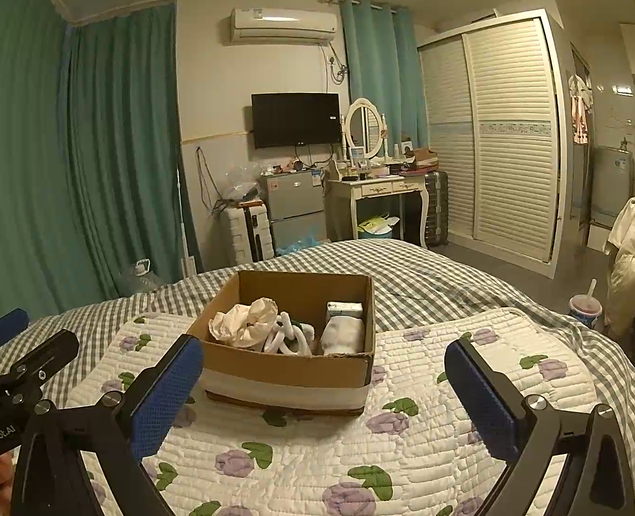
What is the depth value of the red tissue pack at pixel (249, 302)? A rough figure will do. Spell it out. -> Not in view
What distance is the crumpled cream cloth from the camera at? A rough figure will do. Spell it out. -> Fourteen inches
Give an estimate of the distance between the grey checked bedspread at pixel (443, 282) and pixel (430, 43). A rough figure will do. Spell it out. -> One hundred seven inches
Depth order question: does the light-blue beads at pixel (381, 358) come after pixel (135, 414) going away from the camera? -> Not in this picture
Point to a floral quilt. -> (373, 465)
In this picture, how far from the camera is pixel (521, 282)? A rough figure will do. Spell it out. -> Sixty-six inches
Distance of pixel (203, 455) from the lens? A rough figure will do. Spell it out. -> Ten inches
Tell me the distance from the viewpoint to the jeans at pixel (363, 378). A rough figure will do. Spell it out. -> Not in the image
